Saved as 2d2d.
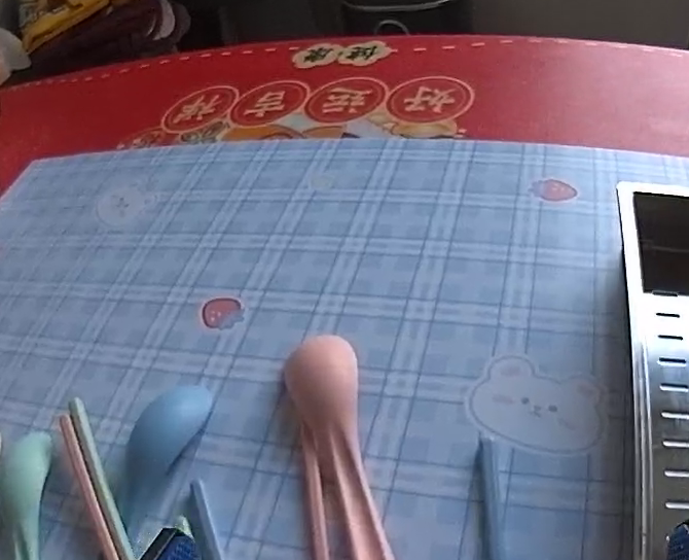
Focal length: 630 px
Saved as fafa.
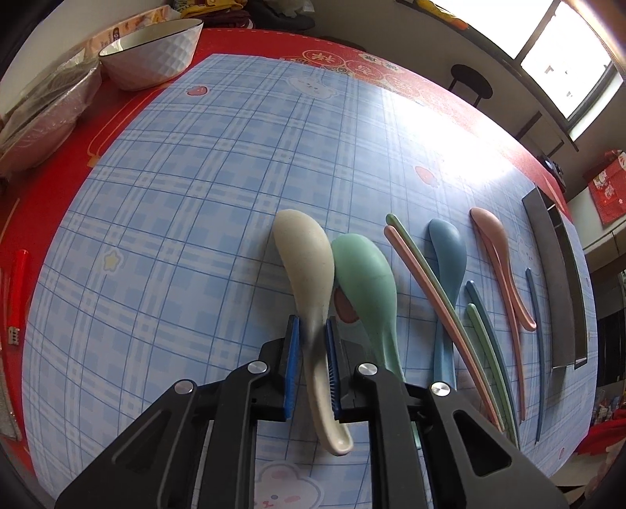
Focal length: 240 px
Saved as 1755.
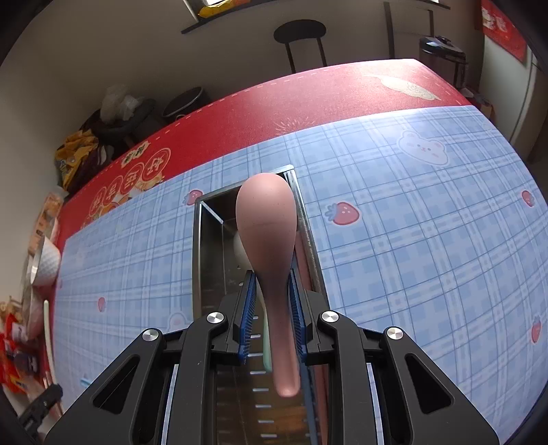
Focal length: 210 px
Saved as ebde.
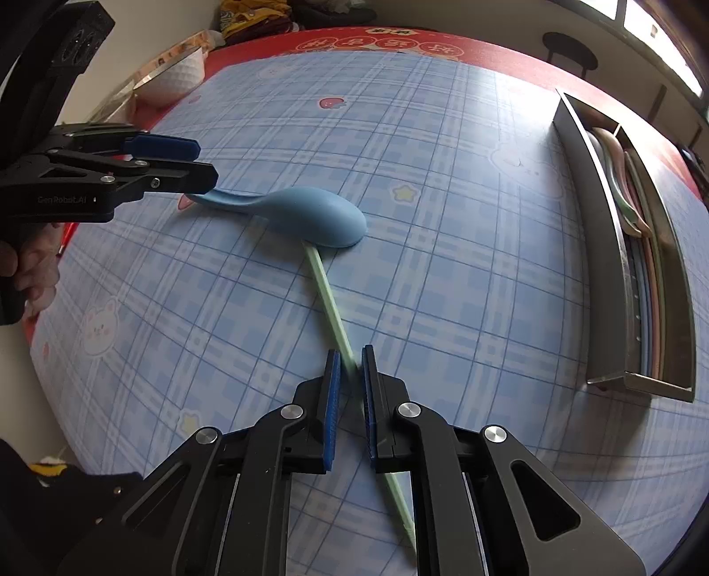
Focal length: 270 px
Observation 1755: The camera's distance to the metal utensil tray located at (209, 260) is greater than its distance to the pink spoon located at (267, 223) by 6.1 cm.
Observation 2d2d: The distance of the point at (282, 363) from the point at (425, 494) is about 10.9 cm.
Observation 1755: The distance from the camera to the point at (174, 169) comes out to 30.5 cm.
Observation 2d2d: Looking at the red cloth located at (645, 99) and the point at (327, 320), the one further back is the red cloth located at (645, 99).
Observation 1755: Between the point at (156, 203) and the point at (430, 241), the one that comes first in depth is the point at (430, 241).
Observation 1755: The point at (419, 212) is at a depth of 15.8 cm.
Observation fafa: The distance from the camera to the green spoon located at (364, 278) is 13.2 cm.
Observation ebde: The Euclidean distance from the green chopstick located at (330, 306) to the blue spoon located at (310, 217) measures 5.0 cm.
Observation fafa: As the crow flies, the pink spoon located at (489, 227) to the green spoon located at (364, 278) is 16.5 cm.
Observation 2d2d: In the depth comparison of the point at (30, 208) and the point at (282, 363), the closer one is the point at (282, 363).
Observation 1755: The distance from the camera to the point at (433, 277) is 13.1 cm.
